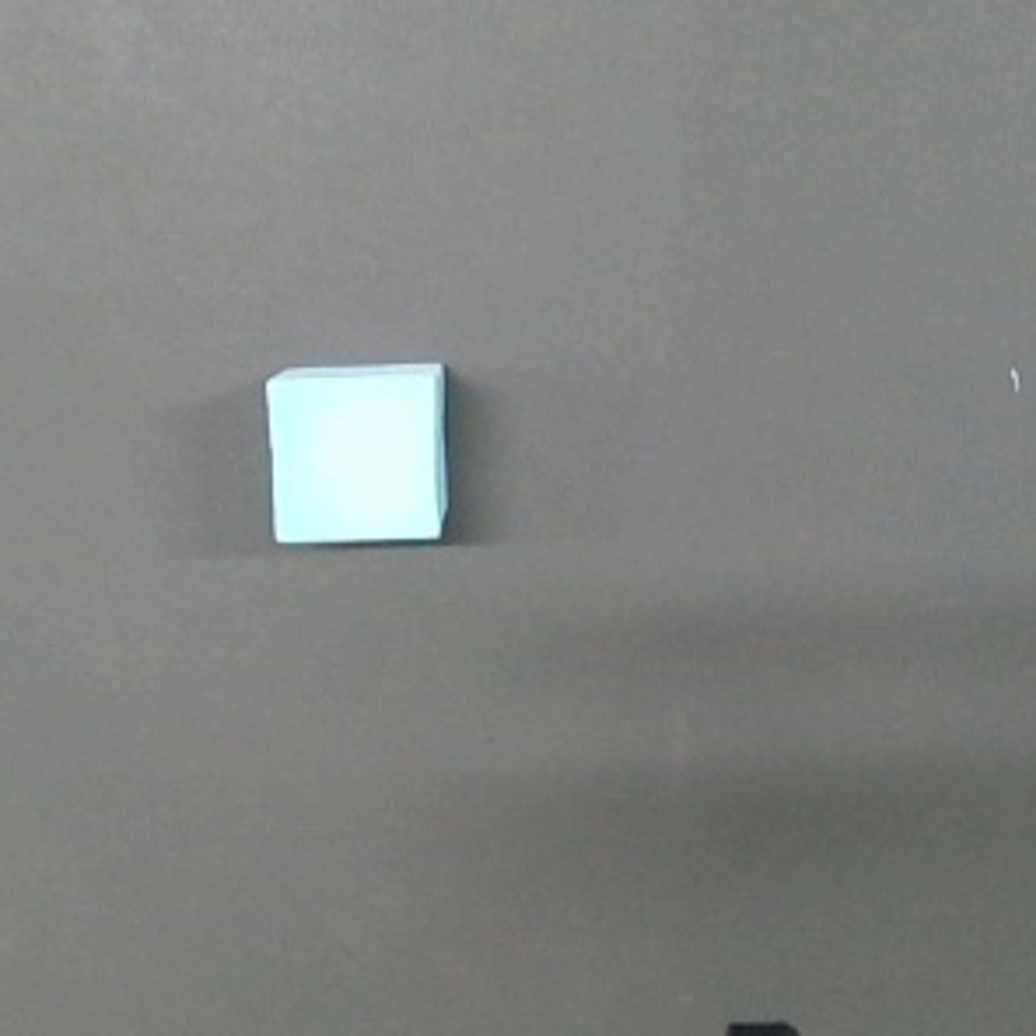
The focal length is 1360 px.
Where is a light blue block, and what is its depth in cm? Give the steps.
Location: (362, 449)
Edges: (358, 365), (358, 544)
Span in the image = 544 - 365 = 179 px
Real span: about 6.5 cm
Depth = focal length * real span / span in the image = 1360 * 6.5 / 179 = 49.4 cm
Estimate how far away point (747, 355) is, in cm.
52.7
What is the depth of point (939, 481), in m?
0.534
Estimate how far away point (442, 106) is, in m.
0.510
